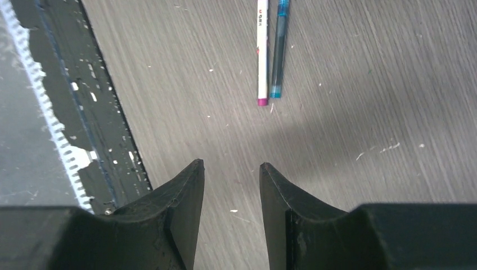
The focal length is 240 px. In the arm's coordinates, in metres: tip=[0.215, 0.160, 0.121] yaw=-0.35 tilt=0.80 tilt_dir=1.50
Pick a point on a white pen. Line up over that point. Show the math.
White pen: at (264, 26)
Spot straight below the gripper: (261, 143)
Error right in the image ≈ 0.004 m
Error up in the image ≈ 0.113 m
Image right, in the arm's axes = (cos(yaw), sin(yaw)) = (cos(-0.35), sin(-0.35)) = (0.939, -0.343)
Image up, in the arm's axes = (-sin(yaw), cos(yaw)) = (0.343, 0.939)
Move = error right · image right + error up · image up = 0.004 · (0.939, -0.343) + 0.113 · (0.343, 0.939) = (0.043, 0.105) m
New position = tip + move = (0.215, 0.160) + (0.043, 0.105) = (0.258, 0.265) m
Distance to move = √(0.043² + 0.105²) = 0.113 m
Already lined up (within 0.02 m)? 0.113 ≥ 0.02, so no
